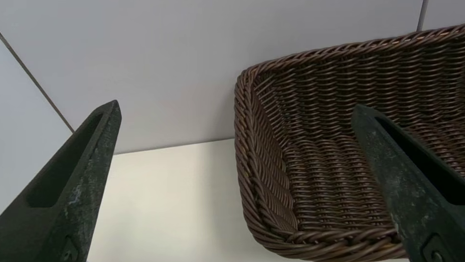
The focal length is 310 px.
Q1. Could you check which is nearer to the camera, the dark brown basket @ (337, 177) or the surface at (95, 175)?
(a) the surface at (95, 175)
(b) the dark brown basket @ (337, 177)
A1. (a) the surface at (95, 175)

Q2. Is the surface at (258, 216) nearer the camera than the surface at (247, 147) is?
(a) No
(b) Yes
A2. (b) Yes

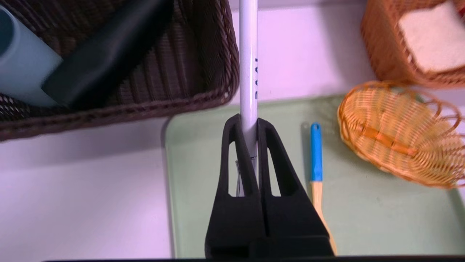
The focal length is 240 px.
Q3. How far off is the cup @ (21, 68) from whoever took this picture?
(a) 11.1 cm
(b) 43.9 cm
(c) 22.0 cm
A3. (c) 22.0 cm

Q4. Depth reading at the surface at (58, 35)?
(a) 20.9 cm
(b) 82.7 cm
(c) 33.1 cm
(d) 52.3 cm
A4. (c) 33.1 cm

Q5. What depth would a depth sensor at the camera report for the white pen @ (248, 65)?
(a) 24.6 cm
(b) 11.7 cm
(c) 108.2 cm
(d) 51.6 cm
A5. (b) 11.7 cm

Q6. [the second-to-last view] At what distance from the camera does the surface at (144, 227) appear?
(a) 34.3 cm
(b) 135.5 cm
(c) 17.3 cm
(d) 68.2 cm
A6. (a) 34.3 cm

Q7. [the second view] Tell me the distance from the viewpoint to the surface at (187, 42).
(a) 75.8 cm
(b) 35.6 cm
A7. (b) 35.6 cm

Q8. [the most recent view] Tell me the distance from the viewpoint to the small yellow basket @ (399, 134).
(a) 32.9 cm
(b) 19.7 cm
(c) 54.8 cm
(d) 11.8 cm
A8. (a) 32.9 cm

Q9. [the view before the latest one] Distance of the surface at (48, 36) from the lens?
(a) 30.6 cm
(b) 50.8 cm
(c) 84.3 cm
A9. (a) 30.6 cm

